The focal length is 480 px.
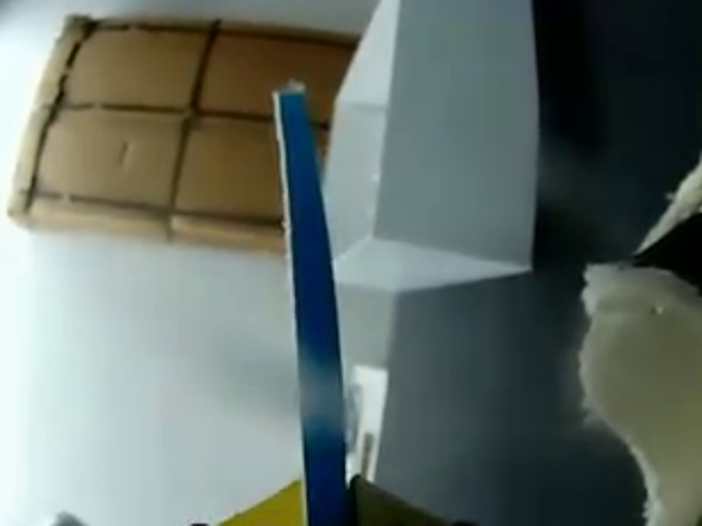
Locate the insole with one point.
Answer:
(314, 431)

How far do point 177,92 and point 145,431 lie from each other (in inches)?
44.53

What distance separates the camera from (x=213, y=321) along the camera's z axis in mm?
1513

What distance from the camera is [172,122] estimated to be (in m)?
1.47

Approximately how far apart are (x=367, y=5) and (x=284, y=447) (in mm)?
1690

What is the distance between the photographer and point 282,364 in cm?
153.3

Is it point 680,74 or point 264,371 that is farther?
point 264,371

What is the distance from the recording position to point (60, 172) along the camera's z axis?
1.40m

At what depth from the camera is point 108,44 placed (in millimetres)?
1488

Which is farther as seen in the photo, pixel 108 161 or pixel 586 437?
pixel 108 161

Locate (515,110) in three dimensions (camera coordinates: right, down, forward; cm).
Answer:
(14.6, -13.7, 40.1)

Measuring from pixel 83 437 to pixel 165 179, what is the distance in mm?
906

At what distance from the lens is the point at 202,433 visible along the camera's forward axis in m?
1.45

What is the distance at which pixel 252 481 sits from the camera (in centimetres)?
146.1

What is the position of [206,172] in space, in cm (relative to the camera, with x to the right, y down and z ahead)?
(-44.9, -29.0, 146.3)

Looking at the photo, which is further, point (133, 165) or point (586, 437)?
point (133, 165)

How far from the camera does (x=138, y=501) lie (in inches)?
54.04

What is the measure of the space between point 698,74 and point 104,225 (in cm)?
155.2
